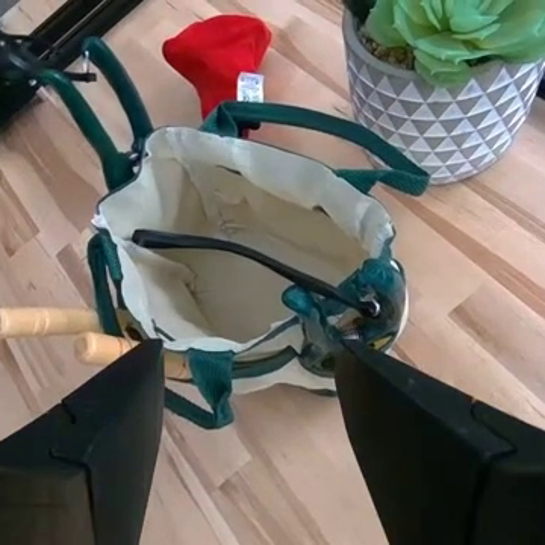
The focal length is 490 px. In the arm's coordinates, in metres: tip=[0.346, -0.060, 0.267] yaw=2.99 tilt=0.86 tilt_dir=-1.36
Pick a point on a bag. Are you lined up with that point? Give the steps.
Bag: pixel (230, 295)
Where the gripper would land if lowered vertically: (380, 452)
Gap right in the image ~ -0.106 m
Gap up in the image ~ 0.129 m
Image right, in the arm's axes = (cos(yaw), sin(yaw)) = (cos(2.99), sin(2.99)) = (-0.989, 0.151)
Image up, in the arm's axes = (-sin(yaw), cos(yaw)) = (-0.151, -0.989)
Move = gap right * image right + gap up * image up = -0.106 * (-0.989, 0.151) + 0.129 * (-0.151, -0.989) = (0.085, -0.144) m
Target = tip + move = (0.346, -0.060) + (0.085, -0.144) = (0.431, -0.204) m
Distance to move = sqrt(0.085**2 + (-0.144)**2) = 0.167 m
Lined up (within 0.02 m)? 0.167 >= 0.02, so no
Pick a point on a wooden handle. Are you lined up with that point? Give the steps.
Wooden handle: pixel (100, 348)
Where the gripper would land if lowered vertically: (380, 452)
Gap right in the image ~ -0.110 m
Gap up in the image ~ 0.037 m
Image right, in the arm's axes = (cos(yaw), sin(yaw)) = (cos(2.99), sin(2.99)) = (-0.989, 0.151)
Image up, in the arm's axes = (-sin(yaw), cos(yaw)) = (-0.151, -0.989)
Move = gap right * image right + gap up * image up = -0.110 * (-0.989, 0.151) + 0.037 * (-0.151, -0.989) = (0.103, -0.053) m
Target = tip + move = (0.346, -0.060) + (0.103, -0.053) = (0.449, -0.113) m
Distance to move = sqrt(0.103**2 + (-0.053)**2) = 0.116 m
Lined up (within 0.02 m)? 0.116 >= 0.02, so no
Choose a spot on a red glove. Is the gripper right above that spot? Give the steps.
Red glove: pixel (218, 50)
Where the gripper would land if lowered vertically: (380, 452)
Gap right in the image ~ -0.088 m
Gap up in the image ~ 0.341 m
Image right, in the arm's axes = (cos(yaw), sin(yaw)) = (cos(2.99), sin(2.99)) = (-0.989, 0.151)
Image up, in the arm's axes = (-sin(yaw), cos(yaw)) = (-0.151, -0.989)
Move = gap right * image right + gap up * image up = -0.088 * (-0.989, 0.151) + 0.341 * (-0.151, -0.989) = (0.036, -0.351) m
Target = tip + move = (0.346, -0.060) + (0.036, -0.351) = (0.382, -0.411) m
Distance to move = sqrt(0.036**2 + (-0.351)**2) = 0.353 m
Lined up (within 0.02 m)? 0.353 >= 0.02, so no
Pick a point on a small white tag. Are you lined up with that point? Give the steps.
Small white tag: pixel (252, 80)
Where the gripper would land if lowered vertically: (380, 452)
Gap right in the image ~ -0.059 m
Gap up in the image ~ 0.295 m
Image right, in the arm's axes = (cos(yaw), sin(yaw)) = (cos(2.99), sin(2.99)) = (-0.989, 0.151)
Image up, in the arm's axes = (-sin(yaw), cos(yaw)) = (-0.151, -0.989)
Move = gap right * image right + gap up * image up = -0.059 * (-0.989, 0.151) + 0.295 * (-0.151, -0.989) = (0.014, -0.301) m
Target = tip + move = (0.346, -0.060) + (0.014, -0.301) = (0.360, -0.361) m
Distance to move = sqrt(0.014**2 + (-0.301)**2) = 0.301 m
Lined up (within 0.02 m)? 0.301 >= 0.02, so no
